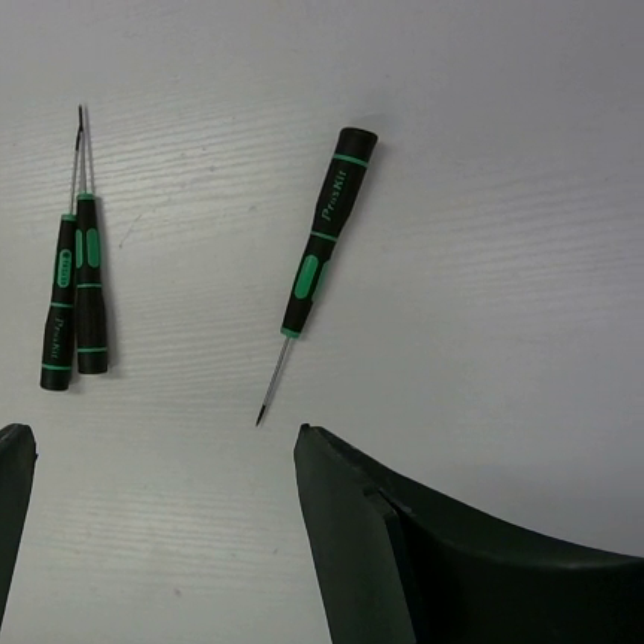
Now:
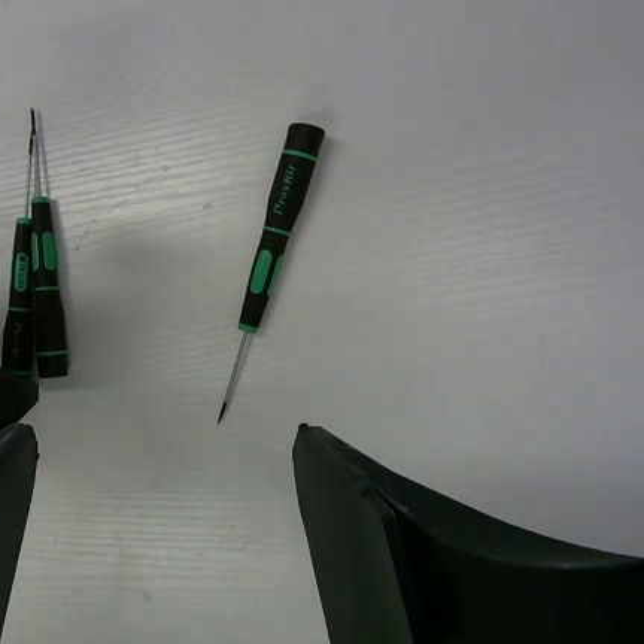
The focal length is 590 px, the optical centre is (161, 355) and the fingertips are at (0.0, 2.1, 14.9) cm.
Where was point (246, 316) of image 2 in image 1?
[289, 321]
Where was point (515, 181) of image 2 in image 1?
[573, 192]
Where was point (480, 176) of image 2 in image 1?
[537, 186]
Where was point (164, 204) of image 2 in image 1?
[210, 205]
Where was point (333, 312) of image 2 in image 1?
[378, 319]
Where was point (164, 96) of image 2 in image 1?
[213, 96]
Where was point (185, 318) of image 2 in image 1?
[227, 319]
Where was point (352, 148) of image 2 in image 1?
[405, 153]
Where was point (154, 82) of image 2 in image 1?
[203, 82]
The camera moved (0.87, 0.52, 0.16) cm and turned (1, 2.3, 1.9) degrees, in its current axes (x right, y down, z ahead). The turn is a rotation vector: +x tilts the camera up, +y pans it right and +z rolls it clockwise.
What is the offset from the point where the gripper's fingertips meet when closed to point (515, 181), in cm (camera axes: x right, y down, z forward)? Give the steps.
In image 1: (573, 192)
Lens distortion: too large to triangulate
Depth by eye ≈ 24.5 cm
Right of the camera ≈ 14.9 cm
Down from the camera ≈ -7.3 cm
Offset = (right, down, depth) - fingertips = (14.9, -7.3, 24.5) - (0.0, 2.1, 14.9) = (14.9, -9.4, 9.6) cm
Would closing now pinch that exact spot? no
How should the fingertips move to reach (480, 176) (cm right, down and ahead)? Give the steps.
In image 1: (537, 186)
Lens distortion: too large to triangulate
Depth by eye ≈ 24.9 cm
Right of the camera ≈ 13.7 cm
Down from the camera ≈ -7.6 cm
Offset = (right, down, depth) - fingertips = (13.7, -7.6, 24.9) - (0.0, 2.1, 14.9) = (13.7, -9.7, 10.0) cm
Would closing now pinch that exact spot? no
